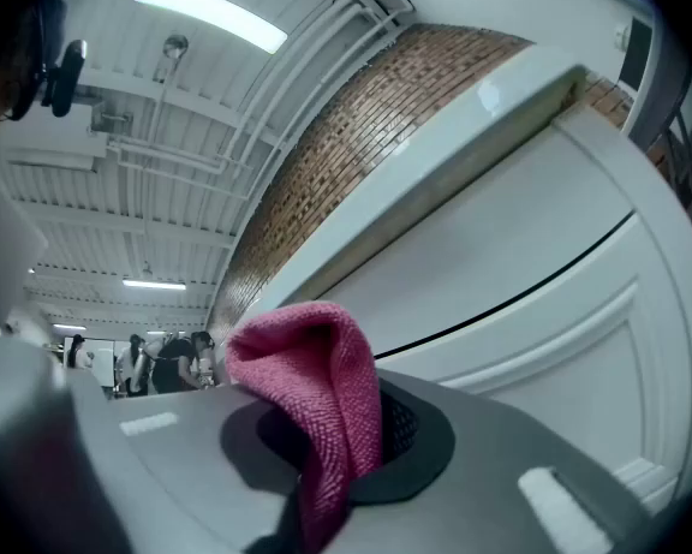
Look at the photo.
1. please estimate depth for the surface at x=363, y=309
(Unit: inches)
7.0
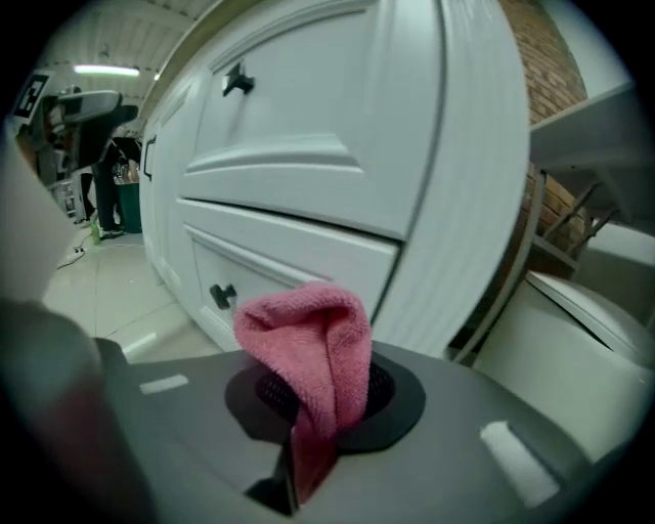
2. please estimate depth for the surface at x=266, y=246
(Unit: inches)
4.3
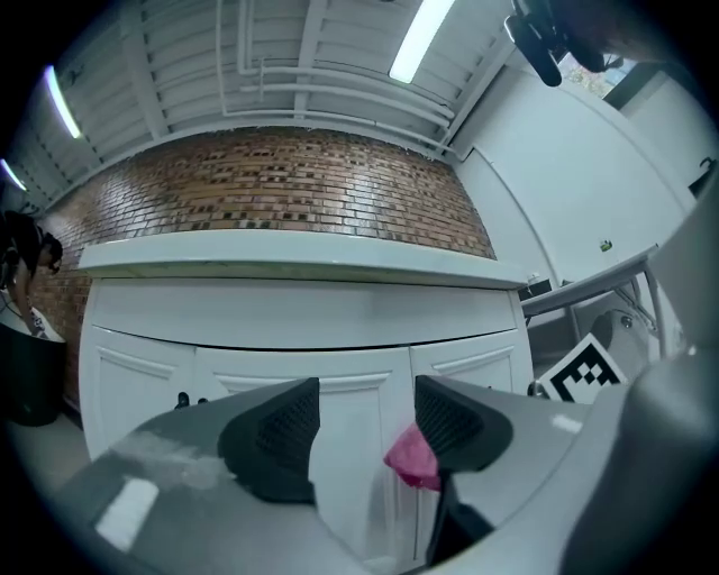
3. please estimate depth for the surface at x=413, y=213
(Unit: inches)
38.4
